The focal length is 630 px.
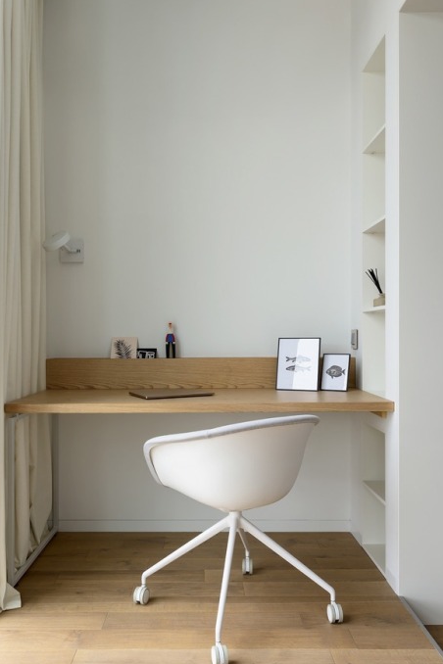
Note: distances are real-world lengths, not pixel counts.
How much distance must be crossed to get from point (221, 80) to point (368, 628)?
2.42m

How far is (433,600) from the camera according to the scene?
222cm

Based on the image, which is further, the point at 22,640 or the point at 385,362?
the point at 385,362

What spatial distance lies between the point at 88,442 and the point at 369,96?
205 centimetres

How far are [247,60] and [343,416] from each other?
1.78 meters

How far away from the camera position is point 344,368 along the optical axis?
2806 mm

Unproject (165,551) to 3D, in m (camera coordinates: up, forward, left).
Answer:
(-0.95, 2.73, 0.24)

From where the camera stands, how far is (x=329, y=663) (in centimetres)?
181

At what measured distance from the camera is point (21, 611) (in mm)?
2150

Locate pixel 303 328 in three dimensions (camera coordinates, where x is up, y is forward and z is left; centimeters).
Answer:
(2, 303, -39)

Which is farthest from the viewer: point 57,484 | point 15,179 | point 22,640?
point 57,484

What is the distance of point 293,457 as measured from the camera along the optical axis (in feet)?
6.64

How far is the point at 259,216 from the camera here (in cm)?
303

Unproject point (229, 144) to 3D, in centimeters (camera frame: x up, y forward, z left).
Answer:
(90, 303, -4)

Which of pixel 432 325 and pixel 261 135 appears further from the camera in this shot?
pixel 261 135

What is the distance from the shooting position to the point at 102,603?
2.21 meters

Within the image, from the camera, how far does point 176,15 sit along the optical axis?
119 inches

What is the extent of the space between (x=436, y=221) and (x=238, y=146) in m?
1.17

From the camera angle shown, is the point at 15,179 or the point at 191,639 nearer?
the point at 191,639

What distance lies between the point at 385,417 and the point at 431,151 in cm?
97

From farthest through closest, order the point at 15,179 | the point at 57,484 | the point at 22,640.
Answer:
the point at 57,484 > the point at 15,179 > the point at 22,640

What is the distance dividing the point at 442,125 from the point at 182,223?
1266mm

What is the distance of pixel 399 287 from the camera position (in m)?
2.22
